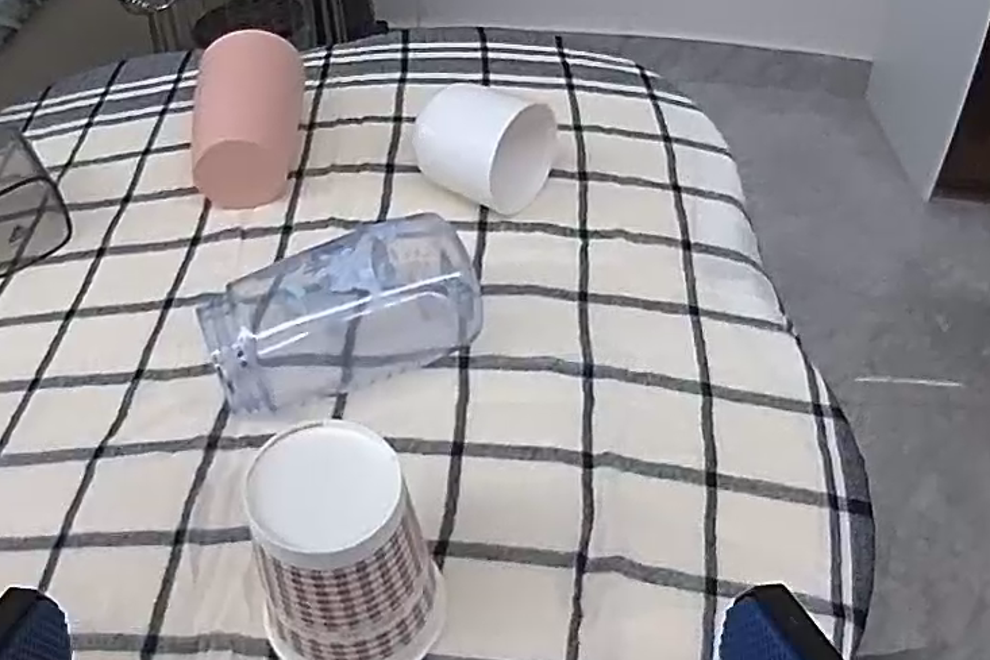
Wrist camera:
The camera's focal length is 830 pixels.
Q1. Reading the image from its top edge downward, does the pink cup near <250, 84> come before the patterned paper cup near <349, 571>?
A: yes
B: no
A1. A: yes

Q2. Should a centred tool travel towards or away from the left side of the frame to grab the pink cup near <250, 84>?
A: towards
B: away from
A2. A: towards

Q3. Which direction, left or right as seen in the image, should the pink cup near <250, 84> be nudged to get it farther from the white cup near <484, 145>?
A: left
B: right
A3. A: left

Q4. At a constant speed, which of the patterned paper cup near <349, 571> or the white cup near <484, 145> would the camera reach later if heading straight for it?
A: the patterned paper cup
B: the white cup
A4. B: the white cup

